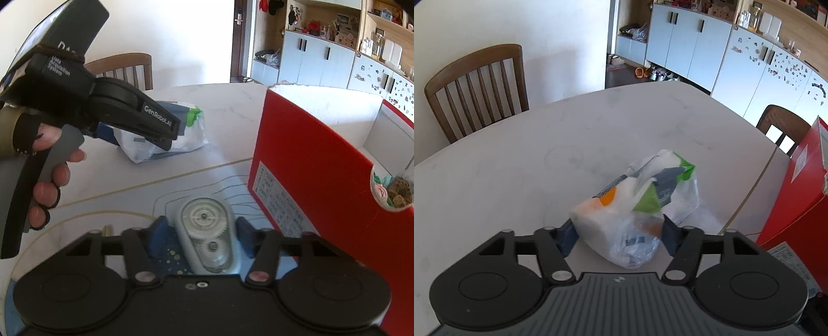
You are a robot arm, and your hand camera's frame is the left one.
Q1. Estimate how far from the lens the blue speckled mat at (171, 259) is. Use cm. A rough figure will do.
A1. approximately 14 cm

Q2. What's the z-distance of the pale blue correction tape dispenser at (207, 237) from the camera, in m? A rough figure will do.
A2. approximately 0.13 m

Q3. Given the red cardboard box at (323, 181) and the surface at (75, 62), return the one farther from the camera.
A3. the red cardboard box at (323, 181)

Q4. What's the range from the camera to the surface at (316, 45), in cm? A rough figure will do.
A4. approximately 142 cm

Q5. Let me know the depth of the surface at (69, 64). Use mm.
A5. approximately 73 mm

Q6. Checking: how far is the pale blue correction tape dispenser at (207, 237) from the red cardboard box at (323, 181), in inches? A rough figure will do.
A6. approximately 3 in

